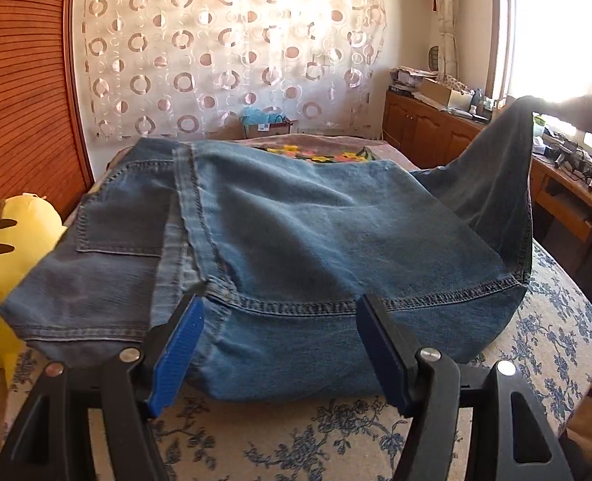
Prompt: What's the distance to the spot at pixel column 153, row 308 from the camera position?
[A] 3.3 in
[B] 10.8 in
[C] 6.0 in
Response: C

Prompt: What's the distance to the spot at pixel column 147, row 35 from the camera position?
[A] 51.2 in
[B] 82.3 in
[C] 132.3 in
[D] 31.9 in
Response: A

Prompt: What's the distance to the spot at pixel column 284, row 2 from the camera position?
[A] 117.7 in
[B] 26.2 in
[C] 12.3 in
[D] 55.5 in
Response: D

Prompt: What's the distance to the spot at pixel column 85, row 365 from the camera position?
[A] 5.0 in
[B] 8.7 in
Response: A

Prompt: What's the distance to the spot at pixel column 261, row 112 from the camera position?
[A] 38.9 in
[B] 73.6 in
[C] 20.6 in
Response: B

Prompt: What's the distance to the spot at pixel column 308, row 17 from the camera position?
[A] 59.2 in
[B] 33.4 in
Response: A

